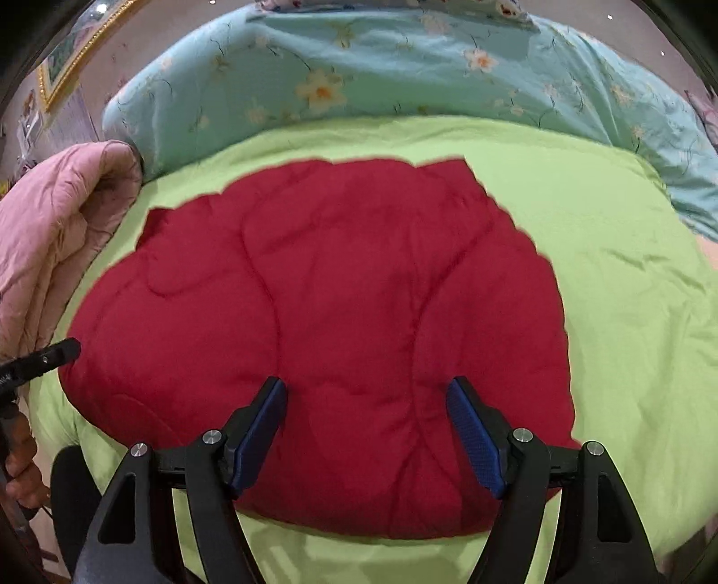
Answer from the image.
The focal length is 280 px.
- Depth ordering question: pixel (341, 536) in front of the teal floral duvet seen at (404, 72) relative to the camera?
- Yes.
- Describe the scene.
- A dark red quilted item lies spread out on a light green sheet, with a black two-jawed gripper reaching in from the bottom. Floral bedding runs along the back and a pink padded cover sits at the left. A hand holding a black device is partly visible at the left edge.
- Please identify which of pixel (511, 360) and pixel (482, 424) is nearest the camera. Reply in plain English.
- Pixel (482, 424) is the nearer one.
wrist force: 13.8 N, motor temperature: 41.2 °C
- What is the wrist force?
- 13.8 N
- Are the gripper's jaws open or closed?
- Open
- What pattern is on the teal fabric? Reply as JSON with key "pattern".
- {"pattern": "floral"}
- How much distance separates the camera from pixel (546, 406)? [cm] Reply in plain English.
- 9.6 cm or so.
